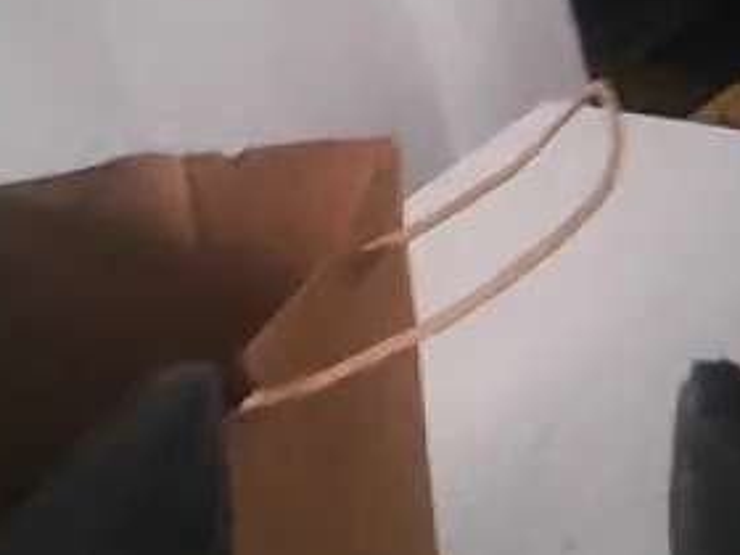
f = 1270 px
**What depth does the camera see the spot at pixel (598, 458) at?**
~59.4 cm

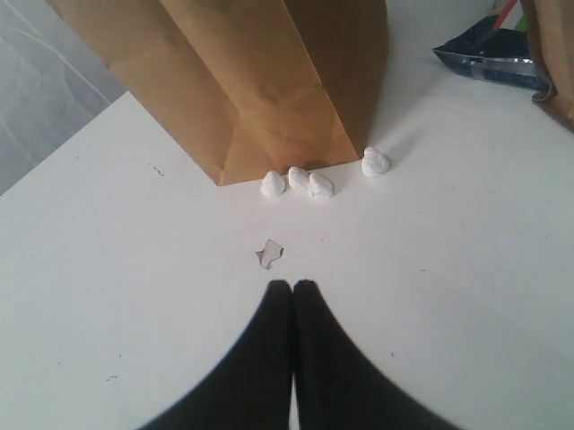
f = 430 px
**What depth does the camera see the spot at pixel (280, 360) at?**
~7.9 cm

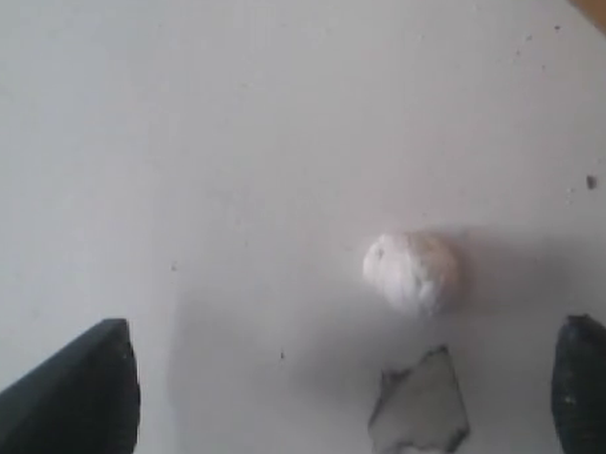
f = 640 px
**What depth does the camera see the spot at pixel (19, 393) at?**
~9.3 cm

